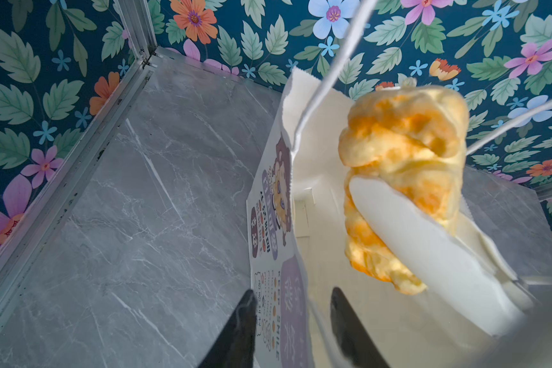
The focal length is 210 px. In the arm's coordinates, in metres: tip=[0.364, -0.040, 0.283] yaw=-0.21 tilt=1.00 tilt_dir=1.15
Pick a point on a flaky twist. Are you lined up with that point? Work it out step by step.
Flaky twist: at (405, 140)
Going straight down, the gripper lands at: (236, 303)
Gap right in the image: about 0.039 m
Gap up in the image: about 0.058 m
Image right, in the arm's axes = (cos(yaw), sin(yaw)) = (cos(-0.21), sin(-0.21)) = (0.978, -0.208)
Image up, in the arm's axes = (-sin(yaw), cos(yaw)) = (0.208, 0.978)
Move = gap right * image right + gap up * image up = 0.039 * (0.978, -0.208) + 0.058 * (0.208, 0.978) = (0.050, 0.049) m
New position = tip + move = (0.364, -0.040) + (0.050, 0.049) = (0.414, 0.009) m
Distance to move = sqrt(0.050^2 + 0.049^2) = 0.070 m
Lined up (within 0.02 m)? 0.070 >= 0.02, so no
